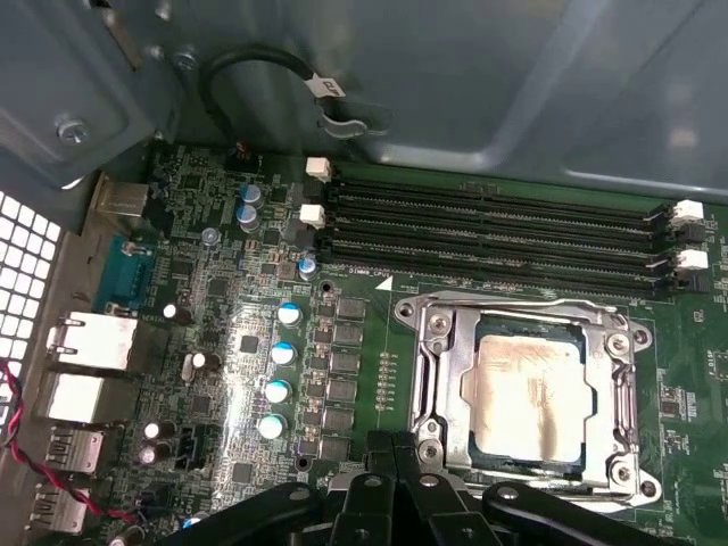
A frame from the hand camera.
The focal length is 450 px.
More than 8.3 cm between the camera and the surface at [593, 245]?
Answer: Yes.
Roughly how far is the surface at [360, 370] from the cpu cover at pixel [438, 358] in the actual scene?
Answer: Around 3.0 cm.
what is distance of the cpu cover at pixel [438, 358] to the camera
Answer: Around 16.9 cm.
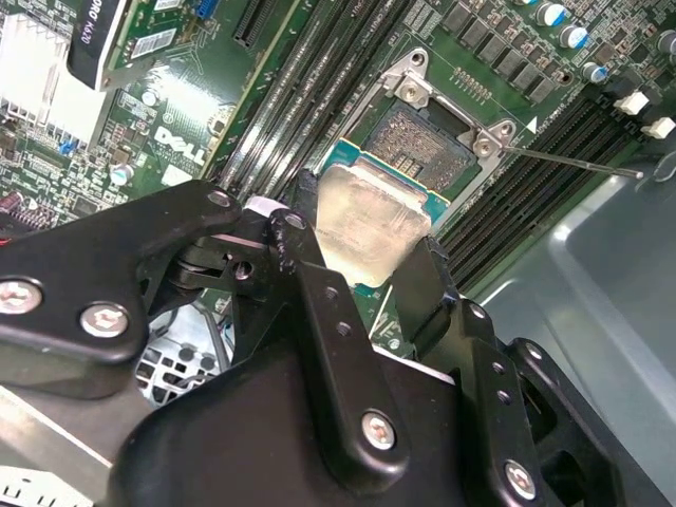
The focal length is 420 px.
More than 6 cm between the camera and the small square silver-grey cpu at pixel [370, 227]?
Answer: Yes.
Roughly how far is the small square silver-grey cpu at pixel [370, 227] from the surface at [627, 411] in the actual scene?
Answer: Around 12.0 cm.
what is distance of the surface at [627, 411] to the camera
Answer: Around 15.7 cm.
